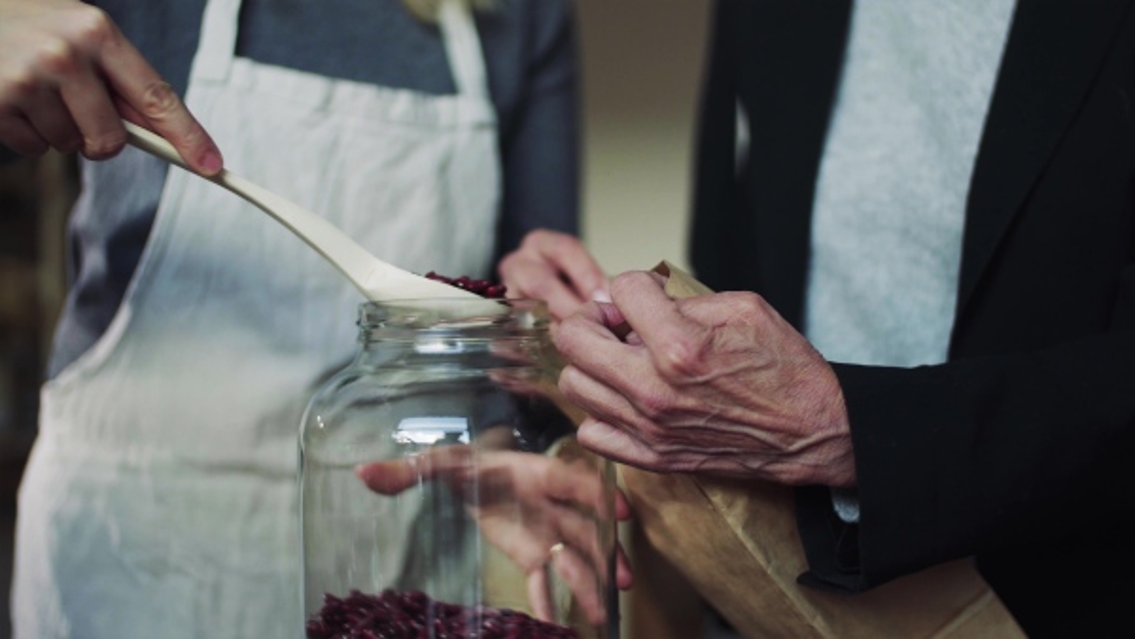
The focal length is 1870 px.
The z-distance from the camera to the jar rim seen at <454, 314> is 92 cm.
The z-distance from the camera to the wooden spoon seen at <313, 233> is 95 cm.
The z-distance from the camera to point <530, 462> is 92 cm.
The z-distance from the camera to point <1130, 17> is 102 cm.
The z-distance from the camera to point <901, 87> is 116 cm.
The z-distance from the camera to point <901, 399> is 86 cm.
